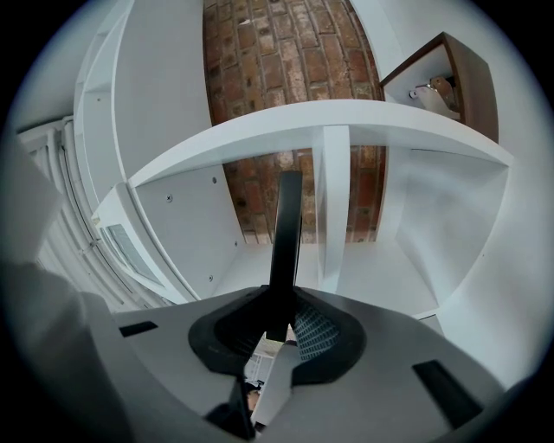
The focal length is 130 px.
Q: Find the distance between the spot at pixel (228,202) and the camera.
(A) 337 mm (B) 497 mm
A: (A) 337 mm
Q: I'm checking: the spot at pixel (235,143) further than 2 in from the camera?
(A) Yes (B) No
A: (A) Yes
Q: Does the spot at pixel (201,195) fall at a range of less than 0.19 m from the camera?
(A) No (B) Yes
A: (A) No
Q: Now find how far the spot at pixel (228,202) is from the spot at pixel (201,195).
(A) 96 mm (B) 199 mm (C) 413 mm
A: (A) 96 mm
